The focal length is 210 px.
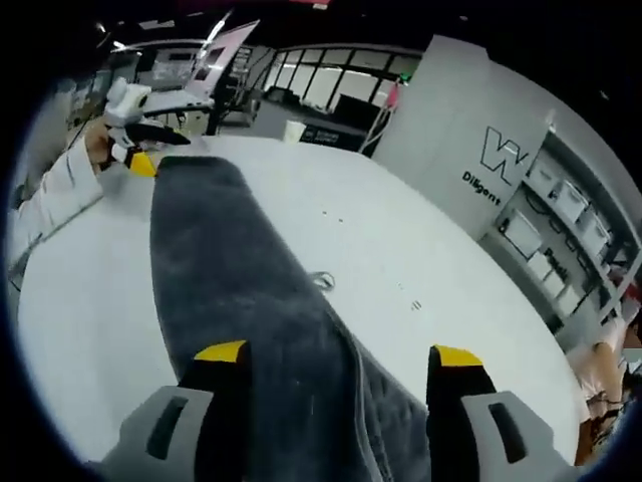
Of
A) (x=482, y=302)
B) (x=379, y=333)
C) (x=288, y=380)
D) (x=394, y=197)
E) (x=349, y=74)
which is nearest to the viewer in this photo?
(x=288, y=380)

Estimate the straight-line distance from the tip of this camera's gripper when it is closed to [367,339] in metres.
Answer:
0.108

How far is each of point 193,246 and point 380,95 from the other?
13.339 ft

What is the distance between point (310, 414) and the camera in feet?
0.445

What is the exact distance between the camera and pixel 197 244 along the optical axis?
21.7 centimetres

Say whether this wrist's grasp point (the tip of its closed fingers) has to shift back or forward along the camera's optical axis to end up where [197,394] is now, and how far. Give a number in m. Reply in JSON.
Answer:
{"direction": "back", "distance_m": 0.074}

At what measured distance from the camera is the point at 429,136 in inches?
84.07

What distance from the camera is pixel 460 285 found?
0.397 m

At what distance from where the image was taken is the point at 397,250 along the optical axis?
1.297ft

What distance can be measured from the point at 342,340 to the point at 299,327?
46 mm

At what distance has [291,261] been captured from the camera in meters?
0.260

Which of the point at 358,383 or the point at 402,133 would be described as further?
the point at 402,133

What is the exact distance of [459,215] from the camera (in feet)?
7.089

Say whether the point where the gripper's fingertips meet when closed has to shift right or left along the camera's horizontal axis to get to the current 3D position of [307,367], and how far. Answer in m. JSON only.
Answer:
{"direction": "left", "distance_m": 0.035}

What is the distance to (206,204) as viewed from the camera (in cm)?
27.4

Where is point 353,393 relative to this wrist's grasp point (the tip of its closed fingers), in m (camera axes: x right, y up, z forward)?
(0.007, -0.076, 0.035)

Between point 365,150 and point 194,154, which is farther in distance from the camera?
point 365,150

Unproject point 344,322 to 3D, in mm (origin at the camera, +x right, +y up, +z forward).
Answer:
(12, -82, 229)

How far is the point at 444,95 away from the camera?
1804mm

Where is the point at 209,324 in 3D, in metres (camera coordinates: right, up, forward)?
(-0.112, -0.068, 0.160)

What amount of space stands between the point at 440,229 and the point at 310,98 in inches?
199.10

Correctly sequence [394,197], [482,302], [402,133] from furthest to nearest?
[402,133] → [394,197] → [482,302]

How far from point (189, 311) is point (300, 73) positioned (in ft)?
20.261

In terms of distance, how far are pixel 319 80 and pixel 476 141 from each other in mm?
3921

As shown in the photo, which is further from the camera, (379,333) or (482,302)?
(482,302)

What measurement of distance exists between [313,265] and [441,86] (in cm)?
283.9

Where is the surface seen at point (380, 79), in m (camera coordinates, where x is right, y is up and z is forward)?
(0.860, 3.111, 2.906)
